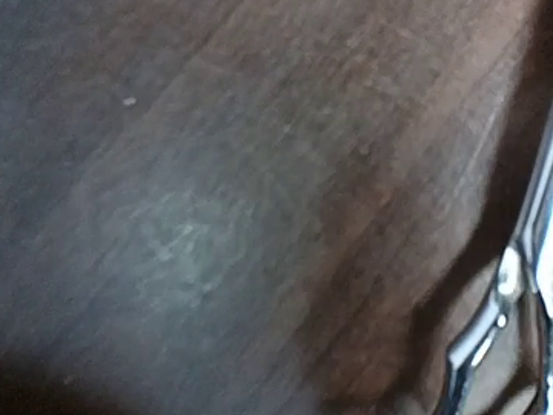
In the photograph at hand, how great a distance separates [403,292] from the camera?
90mm

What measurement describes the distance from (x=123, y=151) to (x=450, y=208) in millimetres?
59

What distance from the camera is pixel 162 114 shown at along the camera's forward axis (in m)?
0.088

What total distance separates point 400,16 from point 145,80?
44 millimetres

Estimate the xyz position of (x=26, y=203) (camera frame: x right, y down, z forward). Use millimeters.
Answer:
(-52, -1, 98)

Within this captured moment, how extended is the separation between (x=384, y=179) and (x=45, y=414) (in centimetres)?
10.1

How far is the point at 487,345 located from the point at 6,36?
0.109 meters

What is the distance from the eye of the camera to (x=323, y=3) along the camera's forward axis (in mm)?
78

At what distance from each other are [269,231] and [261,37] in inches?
1.31

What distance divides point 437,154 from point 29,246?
8.3 cm

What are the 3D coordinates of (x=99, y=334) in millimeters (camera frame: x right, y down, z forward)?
(-38, 27, 105)

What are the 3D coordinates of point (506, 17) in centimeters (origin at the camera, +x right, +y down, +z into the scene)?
(3.6, -3.1, 7.4)

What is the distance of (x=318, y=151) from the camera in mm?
85

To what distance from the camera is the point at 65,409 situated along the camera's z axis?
11.4cm

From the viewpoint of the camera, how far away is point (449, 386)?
0.090 metres

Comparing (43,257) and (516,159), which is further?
(43,257)

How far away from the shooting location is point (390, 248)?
8.8 centimetres

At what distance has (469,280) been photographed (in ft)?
0.287

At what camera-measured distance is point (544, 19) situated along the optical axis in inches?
2.85

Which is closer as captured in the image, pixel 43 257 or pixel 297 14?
pixel 297 14
